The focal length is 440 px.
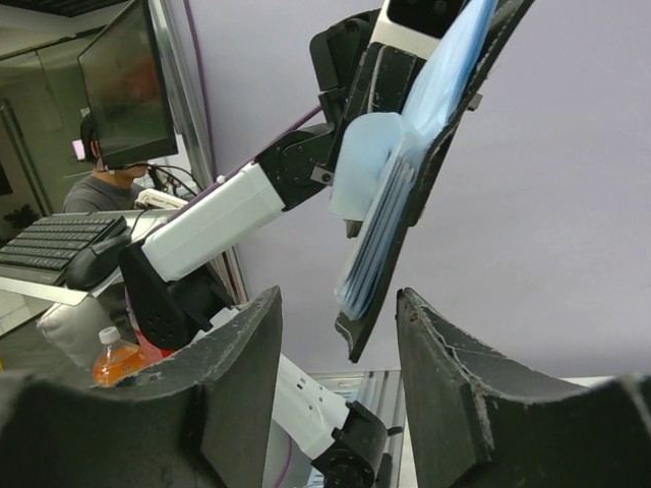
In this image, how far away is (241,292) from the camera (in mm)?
840

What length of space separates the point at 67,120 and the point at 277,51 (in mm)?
4733

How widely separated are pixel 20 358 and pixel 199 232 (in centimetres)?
353.5

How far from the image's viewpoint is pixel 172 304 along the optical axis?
0.472 m

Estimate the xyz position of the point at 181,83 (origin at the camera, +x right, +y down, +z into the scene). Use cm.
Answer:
(-23.4, -26.1, 72.5)

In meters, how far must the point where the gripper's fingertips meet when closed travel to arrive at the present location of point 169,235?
0.350

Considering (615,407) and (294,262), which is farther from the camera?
(294,262)

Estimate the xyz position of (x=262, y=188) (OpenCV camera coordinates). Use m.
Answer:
(-0.057, -0.051, 0.407)

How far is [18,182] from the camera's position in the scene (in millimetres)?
4757

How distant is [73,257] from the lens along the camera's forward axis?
645mm

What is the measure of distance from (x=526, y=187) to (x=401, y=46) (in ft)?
1.570

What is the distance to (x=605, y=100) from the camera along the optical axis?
0.594 metres

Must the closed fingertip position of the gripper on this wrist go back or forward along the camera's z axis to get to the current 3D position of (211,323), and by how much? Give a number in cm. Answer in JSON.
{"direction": "forward", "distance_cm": 34.2}

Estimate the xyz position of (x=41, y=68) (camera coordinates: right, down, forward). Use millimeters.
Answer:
(-2803, -1734, 4425)

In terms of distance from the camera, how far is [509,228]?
2.263 feet

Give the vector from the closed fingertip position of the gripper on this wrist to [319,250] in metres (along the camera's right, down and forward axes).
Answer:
(-0.013, -0.006, 0.641)

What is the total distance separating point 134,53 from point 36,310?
430.7cm

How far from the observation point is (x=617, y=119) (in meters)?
0.598

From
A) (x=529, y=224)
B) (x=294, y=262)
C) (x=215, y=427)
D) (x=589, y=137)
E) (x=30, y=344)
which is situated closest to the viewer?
(x=215, y=427)

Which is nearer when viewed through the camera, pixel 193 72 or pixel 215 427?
pixel 215 427

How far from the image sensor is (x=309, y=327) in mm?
852

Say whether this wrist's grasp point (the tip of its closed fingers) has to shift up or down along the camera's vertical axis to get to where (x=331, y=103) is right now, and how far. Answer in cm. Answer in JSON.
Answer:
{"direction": "up", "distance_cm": 13.2}

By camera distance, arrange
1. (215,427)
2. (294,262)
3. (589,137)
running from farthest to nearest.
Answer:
(294,262) > (589,137) > (215,427)

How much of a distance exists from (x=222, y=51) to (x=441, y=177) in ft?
1.341

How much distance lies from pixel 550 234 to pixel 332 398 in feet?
1.407

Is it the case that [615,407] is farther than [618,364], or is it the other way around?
[618,364]

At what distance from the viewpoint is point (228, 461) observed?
76mm
